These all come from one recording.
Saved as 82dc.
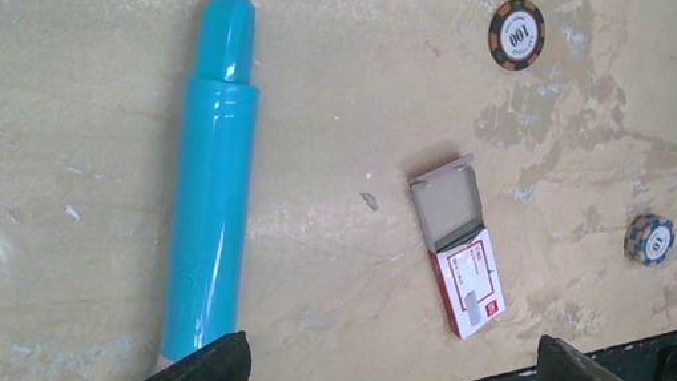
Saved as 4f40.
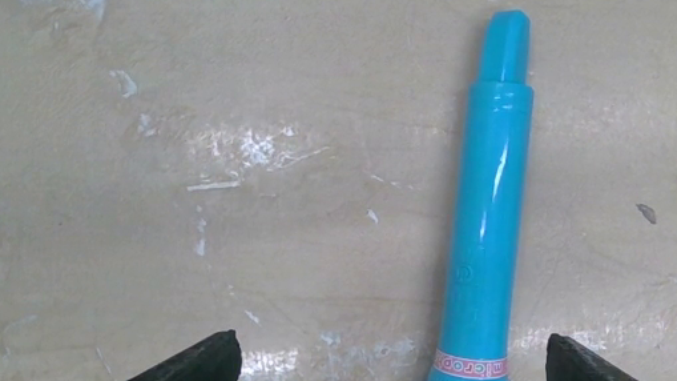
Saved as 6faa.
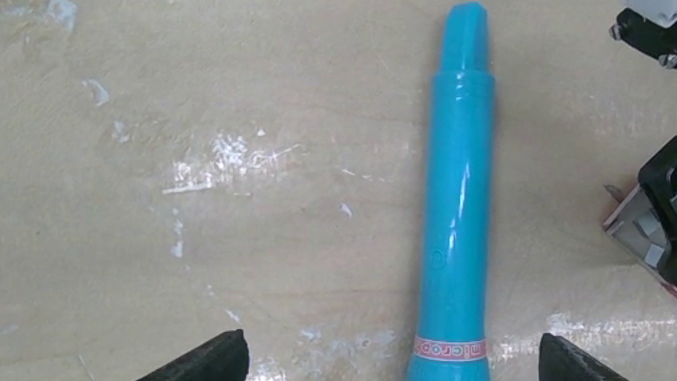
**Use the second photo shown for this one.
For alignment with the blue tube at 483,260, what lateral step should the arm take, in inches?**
1.4 to the right

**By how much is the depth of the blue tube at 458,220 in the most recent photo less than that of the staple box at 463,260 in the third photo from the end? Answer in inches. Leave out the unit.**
3.4

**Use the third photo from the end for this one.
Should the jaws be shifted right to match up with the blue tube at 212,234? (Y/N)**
N

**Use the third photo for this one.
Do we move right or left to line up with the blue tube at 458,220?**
right

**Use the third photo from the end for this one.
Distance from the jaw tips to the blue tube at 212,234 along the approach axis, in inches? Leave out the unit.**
3.8

